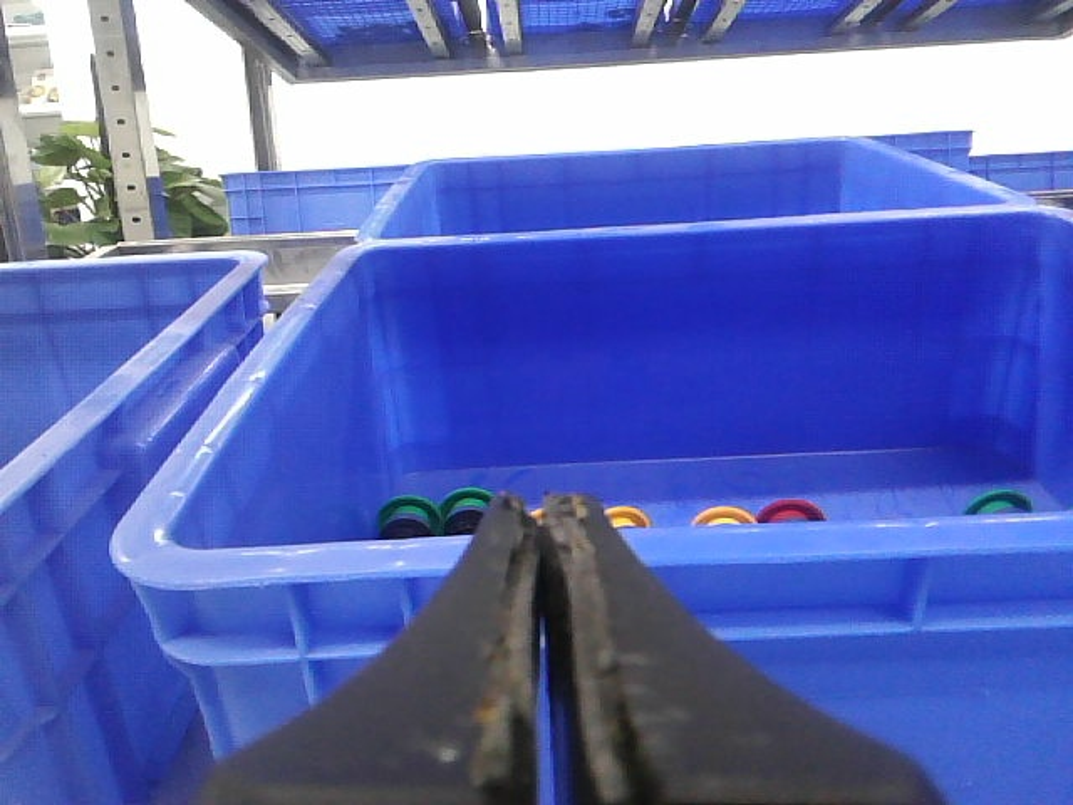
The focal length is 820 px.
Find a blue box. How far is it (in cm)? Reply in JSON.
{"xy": [802, 176], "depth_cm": 79.9}
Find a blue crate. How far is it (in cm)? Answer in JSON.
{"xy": [88, 326], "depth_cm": 50.9}
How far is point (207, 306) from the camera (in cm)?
40.6
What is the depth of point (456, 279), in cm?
49.8
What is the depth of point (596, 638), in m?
0.08
